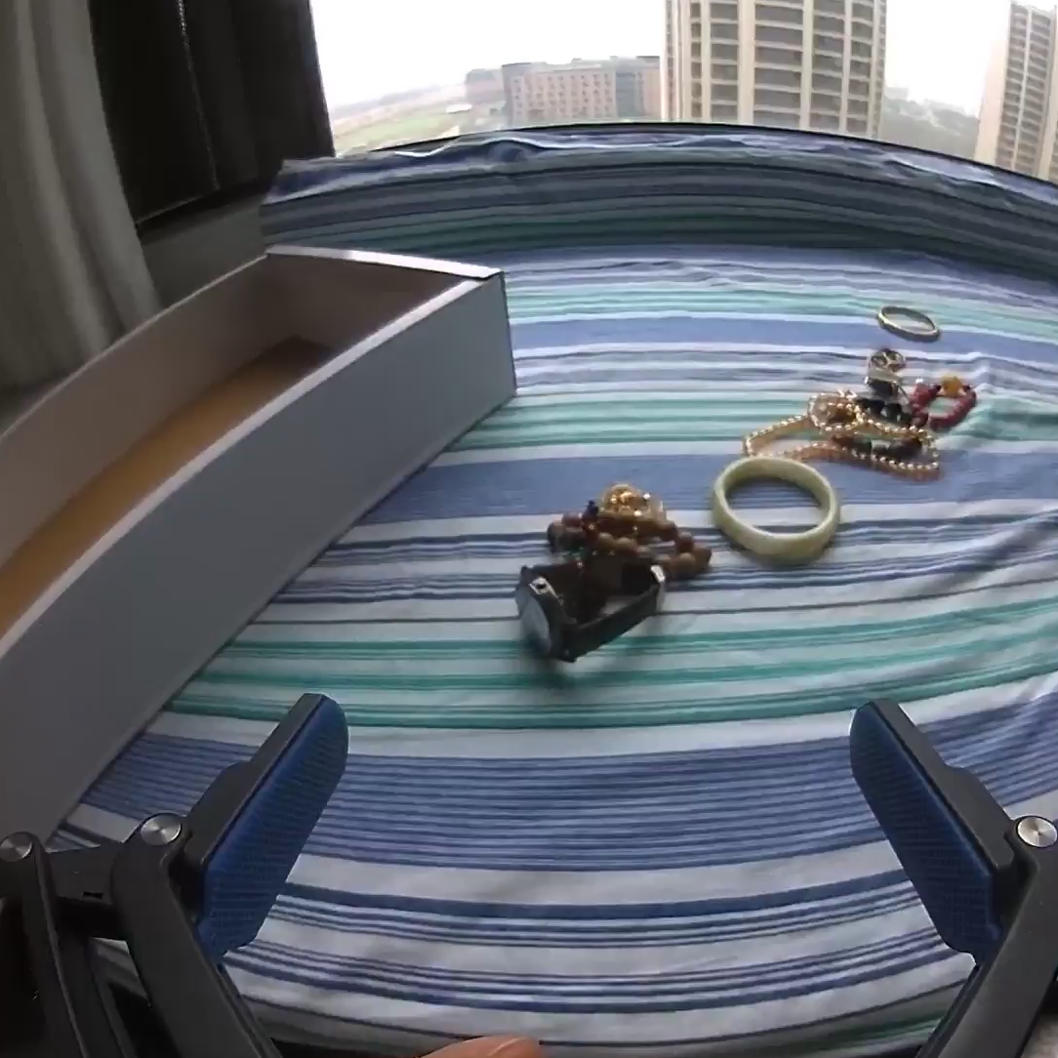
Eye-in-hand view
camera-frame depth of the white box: 0.260 m
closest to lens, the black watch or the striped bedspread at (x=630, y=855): The striped bedspread
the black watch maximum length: 0.067 m
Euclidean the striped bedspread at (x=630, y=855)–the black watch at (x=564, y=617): 0.106 m
